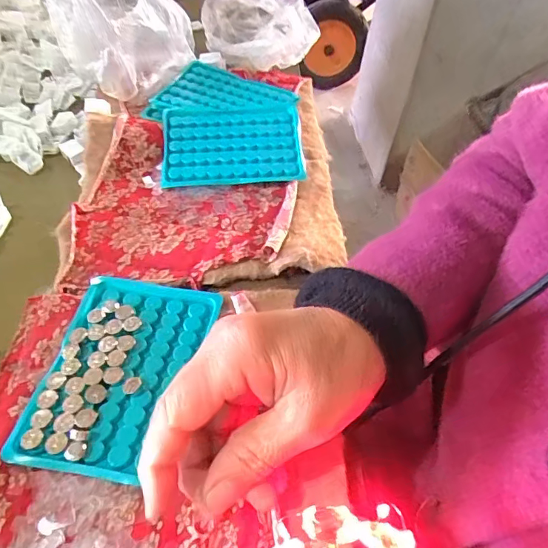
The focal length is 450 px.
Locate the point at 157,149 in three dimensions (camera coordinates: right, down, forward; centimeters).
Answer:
(-11.0, -11.7, 42.7)

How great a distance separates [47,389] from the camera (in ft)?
0.888

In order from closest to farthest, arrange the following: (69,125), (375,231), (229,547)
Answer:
(229,547) → (69,125) → (375,231)

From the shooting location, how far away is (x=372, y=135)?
5.045 feet

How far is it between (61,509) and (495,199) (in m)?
0.310

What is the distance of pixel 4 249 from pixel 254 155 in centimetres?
22.4

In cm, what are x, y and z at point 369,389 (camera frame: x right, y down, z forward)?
(4.6, 5.5, 21.5)

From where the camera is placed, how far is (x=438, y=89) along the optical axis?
1.216 m

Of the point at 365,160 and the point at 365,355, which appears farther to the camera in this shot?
the point at 365,160

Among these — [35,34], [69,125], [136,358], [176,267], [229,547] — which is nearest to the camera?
[229,547]

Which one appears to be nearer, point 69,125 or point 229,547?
point 229,547

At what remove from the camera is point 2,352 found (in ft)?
0.993

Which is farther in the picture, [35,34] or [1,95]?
[35,34]

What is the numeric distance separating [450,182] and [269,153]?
169mm

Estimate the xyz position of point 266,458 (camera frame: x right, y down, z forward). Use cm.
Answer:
(-0.4, 8.5, 20.8)

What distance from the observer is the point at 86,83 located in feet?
1.684

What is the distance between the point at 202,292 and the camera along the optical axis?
32.4 centimetres

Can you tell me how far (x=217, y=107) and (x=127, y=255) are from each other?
0.193m

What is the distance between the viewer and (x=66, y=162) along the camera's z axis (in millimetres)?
427

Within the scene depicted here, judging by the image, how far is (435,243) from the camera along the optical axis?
0.862 ft

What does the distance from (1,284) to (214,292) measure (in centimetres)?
16.1

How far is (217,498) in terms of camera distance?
212 millimetres

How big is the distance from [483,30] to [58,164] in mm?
1130
